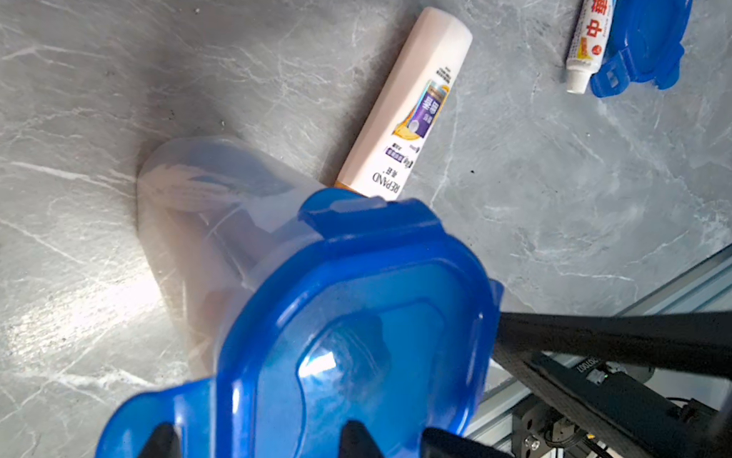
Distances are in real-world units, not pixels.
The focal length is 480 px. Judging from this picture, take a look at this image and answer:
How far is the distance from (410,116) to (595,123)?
209 millimetres

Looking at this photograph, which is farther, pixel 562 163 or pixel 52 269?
pixel 562 163

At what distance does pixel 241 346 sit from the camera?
10.3 cm

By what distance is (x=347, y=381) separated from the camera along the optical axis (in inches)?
4.99

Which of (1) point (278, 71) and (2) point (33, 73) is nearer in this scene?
(2) point (33, 73)

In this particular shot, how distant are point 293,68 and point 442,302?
15.3cm

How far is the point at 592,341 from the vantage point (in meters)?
0.155

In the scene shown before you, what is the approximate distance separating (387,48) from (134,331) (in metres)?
0.200

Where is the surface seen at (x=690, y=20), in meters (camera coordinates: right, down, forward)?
(0.252, -0.160, 0.435)

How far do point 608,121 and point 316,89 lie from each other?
26.7 centimetres

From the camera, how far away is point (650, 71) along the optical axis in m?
0.410

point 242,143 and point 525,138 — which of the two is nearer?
point 242,143

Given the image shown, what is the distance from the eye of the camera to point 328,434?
0.127 meters

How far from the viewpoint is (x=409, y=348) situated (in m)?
0.137

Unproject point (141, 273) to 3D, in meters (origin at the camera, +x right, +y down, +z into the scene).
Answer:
(-0.114, 0.021, 0.229)

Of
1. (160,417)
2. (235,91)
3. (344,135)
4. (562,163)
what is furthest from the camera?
(562,163)

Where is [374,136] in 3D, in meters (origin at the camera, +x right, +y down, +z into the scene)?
(0.003, -0.048, 0.262)

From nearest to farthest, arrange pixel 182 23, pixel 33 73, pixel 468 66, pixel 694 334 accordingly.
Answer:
pixel 694 334, pixel 33 73, pixel 182 23, pixel 468 66

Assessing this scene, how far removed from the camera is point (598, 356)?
0.508ft

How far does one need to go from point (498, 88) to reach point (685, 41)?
0.686ft

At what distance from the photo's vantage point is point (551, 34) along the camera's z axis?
1.138 ft

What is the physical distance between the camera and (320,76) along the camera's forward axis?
25.2 cm

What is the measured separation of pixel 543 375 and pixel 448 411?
35 mm
